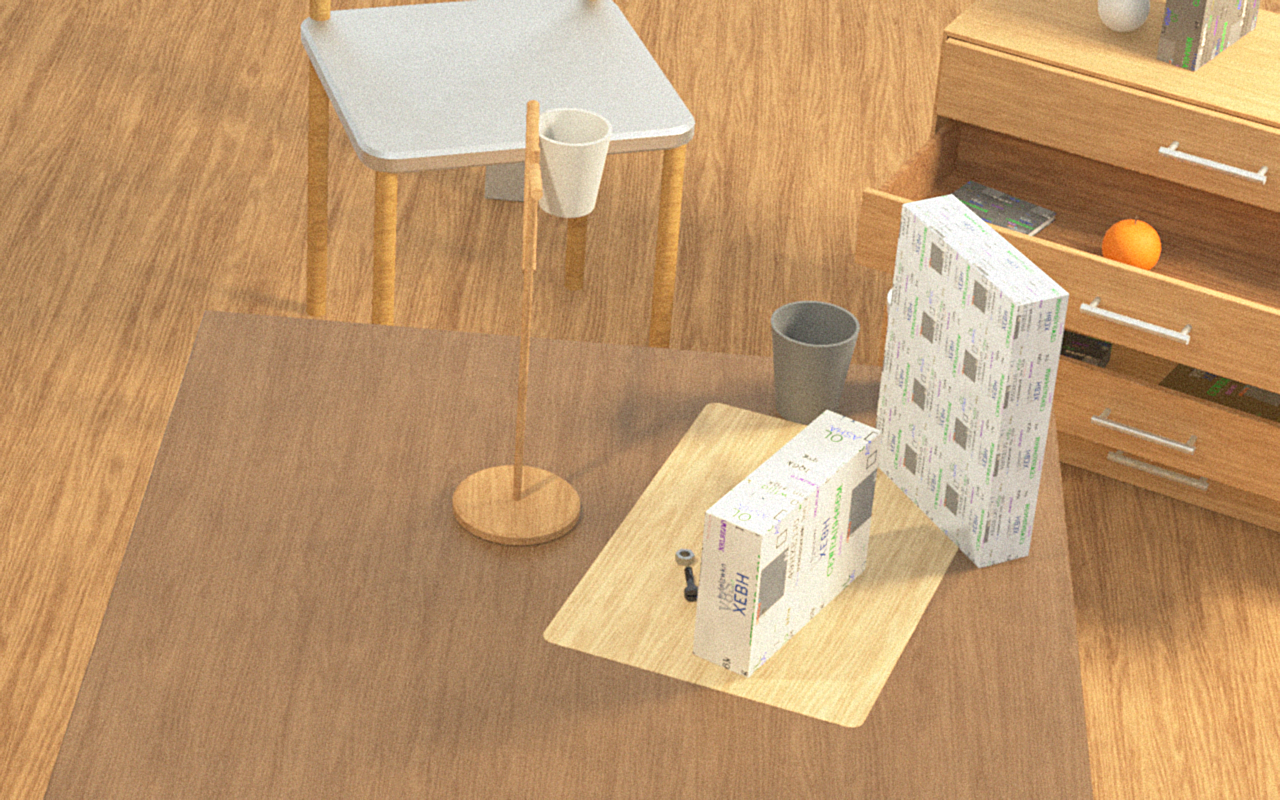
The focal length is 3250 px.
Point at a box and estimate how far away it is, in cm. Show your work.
Pixel: (968, 378)
Edge pixels: (949, 537), (988, 226)
Apparent size = √((988 − 949)² + (537 − 226)²) = 313 px
Physical size ≈ 30.5 cm
Depth = focal length × physical size / apparent size = 3250 × 30.5 / 313 = 316.7 cm
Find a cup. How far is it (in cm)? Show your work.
Pixel: (811, 357)
Edge pixels: (773, 363), (849, 363)
Apparent size = 849 − 773 = 76 px
Physical size ≈ 7.6 cm
Depth = focal length × physical size / apparent size = 3250 × 7.6 / 76 = 325.0 cm
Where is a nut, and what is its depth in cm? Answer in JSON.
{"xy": [684, 557], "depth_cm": 303.9}
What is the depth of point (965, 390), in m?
3.027
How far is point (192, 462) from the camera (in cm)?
313.6
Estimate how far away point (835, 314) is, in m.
3.271
